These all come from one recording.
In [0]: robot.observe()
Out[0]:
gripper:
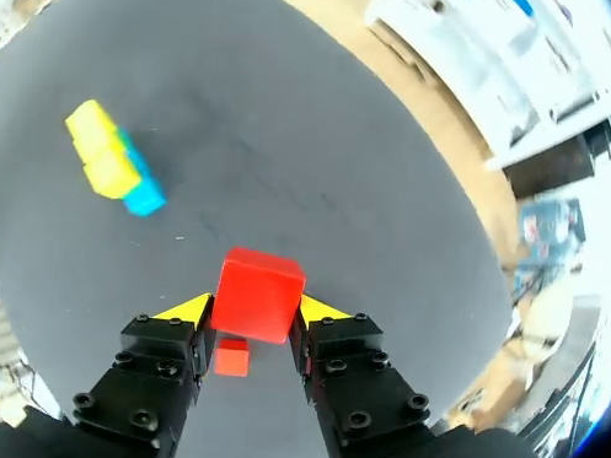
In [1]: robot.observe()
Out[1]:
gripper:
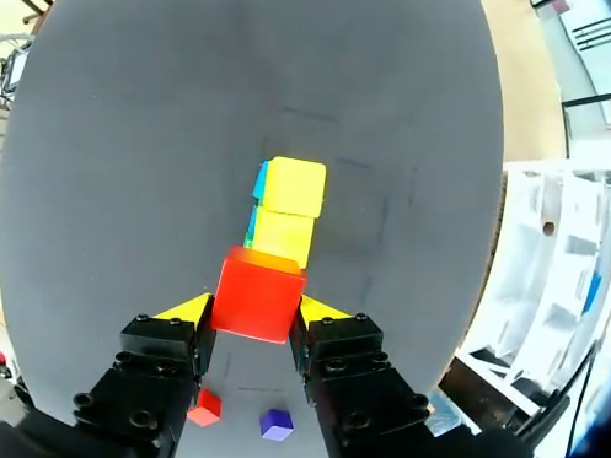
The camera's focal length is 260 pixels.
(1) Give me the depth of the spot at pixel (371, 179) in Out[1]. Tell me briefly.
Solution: Depth: 24.6cm.
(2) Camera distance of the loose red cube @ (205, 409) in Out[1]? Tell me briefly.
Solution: Around 21.5cm.
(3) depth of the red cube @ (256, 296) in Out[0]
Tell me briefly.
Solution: That's 9.3cm.
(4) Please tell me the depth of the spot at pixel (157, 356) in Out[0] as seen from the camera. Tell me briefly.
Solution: The spot at pixel (157, 356) in Out[0] sits about 6.6cm away.
